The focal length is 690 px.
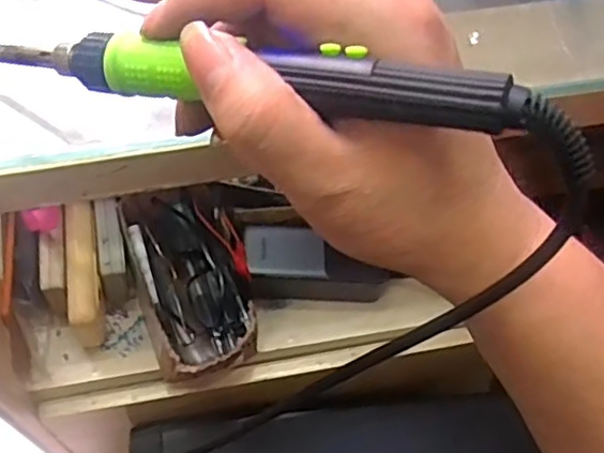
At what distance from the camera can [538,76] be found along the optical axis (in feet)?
1.104

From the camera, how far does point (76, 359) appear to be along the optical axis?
59.1cm

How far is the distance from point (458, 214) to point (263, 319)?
1.391 feet

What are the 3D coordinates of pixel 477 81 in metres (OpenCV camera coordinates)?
(0.047, -0.039, 0.191)

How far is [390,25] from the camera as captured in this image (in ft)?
0.687

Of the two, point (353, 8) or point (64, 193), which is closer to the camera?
point (353, 8)

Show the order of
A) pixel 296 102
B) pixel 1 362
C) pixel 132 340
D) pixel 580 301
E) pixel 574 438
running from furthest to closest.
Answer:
pixel 132 340
pixel 1 362
pixel 574 438
pixel 580 301
pixel 296 102

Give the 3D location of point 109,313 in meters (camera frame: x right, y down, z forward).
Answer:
(-0.174, 0.079, 0.613)

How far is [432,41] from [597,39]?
0.168m

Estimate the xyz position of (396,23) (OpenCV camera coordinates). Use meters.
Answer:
(0.028, -0.061, 0.210)

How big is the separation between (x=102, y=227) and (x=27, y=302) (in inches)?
3.47

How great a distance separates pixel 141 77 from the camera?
23.1 cm

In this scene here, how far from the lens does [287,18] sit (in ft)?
0.698

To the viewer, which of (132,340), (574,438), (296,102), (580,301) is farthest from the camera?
(132,340)

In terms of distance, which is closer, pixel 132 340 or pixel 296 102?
pixel 296 102

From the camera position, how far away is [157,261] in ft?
1.949

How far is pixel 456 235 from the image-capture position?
0.770 feet

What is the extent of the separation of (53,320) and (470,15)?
1.431 ft

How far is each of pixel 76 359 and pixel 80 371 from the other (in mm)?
11

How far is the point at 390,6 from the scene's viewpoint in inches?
8.30

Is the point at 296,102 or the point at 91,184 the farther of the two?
the point at 91,184

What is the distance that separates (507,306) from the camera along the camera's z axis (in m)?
0.254

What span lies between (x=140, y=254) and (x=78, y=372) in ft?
0.393
